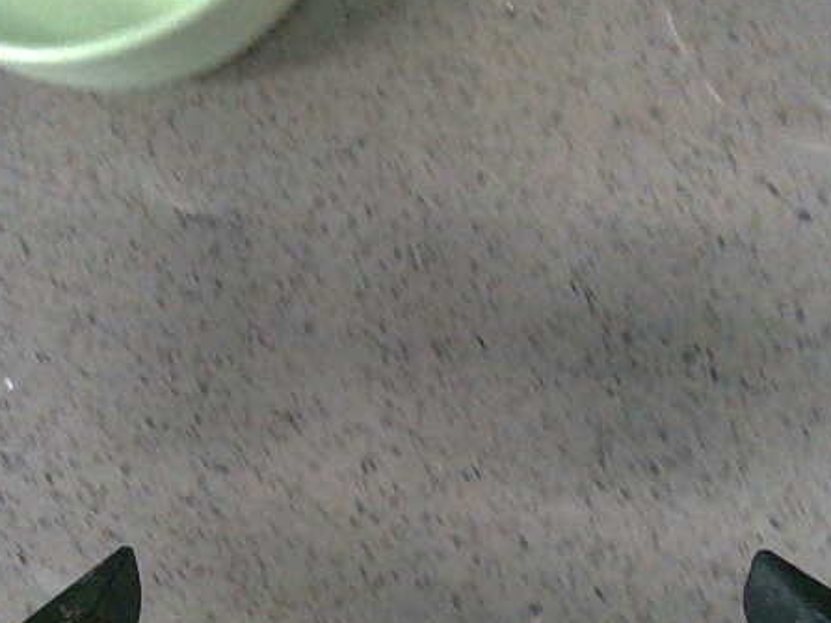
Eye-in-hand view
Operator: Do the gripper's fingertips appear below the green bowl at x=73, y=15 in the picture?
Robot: Yes.
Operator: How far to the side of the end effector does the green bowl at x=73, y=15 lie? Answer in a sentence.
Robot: The lateral move that lines the hand up with the green bowl at x=73, y=15 is 9.9 centimetres to the left.
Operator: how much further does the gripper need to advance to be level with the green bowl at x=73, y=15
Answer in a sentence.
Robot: The axial distance from the jaws to the green bowl at x=73, y=15 is 18.0 centimetres.
